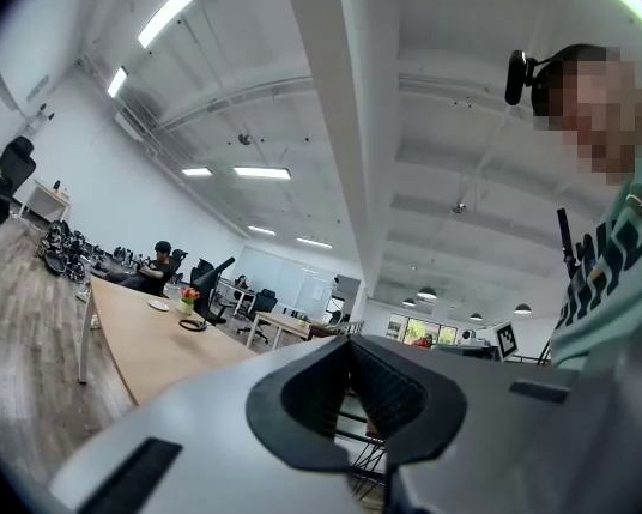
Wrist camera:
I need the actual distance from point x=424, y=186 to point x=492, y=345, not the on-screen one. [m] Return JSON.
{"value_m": 3.28}

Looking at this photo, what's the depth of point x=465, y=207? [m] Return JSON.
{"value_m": 1.85}

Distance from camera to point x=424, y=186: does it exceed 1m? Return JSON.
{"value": true}

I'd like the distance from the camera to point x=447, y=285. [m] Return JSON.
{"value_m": 5.63}

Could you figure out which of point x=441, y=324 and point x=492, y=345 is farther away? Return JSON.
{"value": "point x=441, y=324"}

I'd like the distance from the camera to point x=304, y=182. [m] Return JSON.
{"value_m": 4.11}

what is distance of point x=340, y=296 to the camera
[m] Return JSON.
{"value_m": 6.44}

